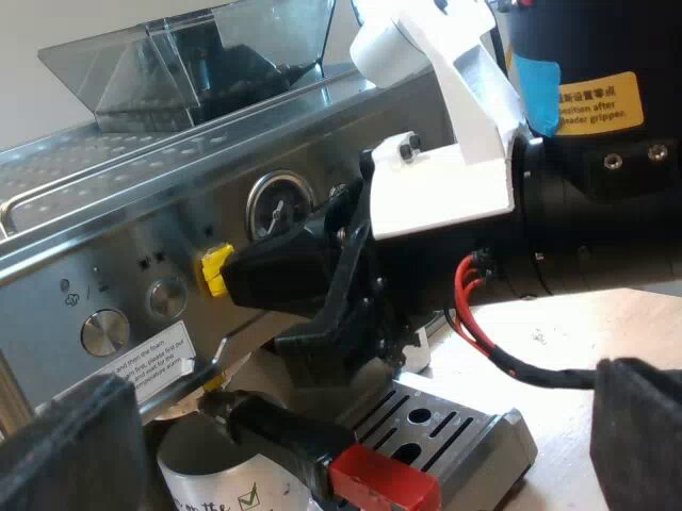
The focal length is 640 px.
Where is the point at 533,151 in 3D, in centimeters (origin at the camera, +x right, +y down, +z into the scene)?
(7.3, -4.8, 25.9)

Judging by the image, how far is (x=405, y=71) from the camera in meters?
0.279

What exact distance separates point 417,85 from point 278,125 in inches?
4.11

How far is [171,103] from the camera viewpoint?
1.176 ft

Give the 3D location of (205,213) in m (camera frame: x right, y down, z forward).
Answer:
(-0.065, -0.026, 0.292)

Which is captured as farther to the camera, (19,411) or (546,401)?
(546,401)

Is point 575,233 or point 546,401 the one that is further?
point 546,401

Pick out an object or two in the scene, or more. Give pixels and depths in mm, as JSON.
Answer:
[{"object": "holder", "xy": [282, 428], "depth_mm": 303}, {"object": "mug", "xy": [213, 485], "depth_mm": 365}]

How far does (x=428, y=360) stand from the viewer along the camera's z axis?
68.5cm

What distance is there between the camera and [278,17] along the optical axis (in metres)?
0.383

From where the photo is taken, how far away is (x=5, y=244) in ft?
0.775

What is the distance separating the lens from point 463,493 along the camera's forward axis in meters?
0.453

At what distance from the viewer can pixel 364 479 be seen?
0.267 meters

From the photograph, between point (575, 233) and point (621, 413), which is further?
point (575, 233)

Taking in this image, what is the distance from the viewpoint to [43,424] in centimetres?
9.8

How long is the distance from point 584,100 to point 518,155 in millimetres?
37

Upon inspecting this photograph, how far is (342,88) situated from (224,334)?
0.160 m

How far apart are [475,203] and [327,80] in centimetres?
17.8
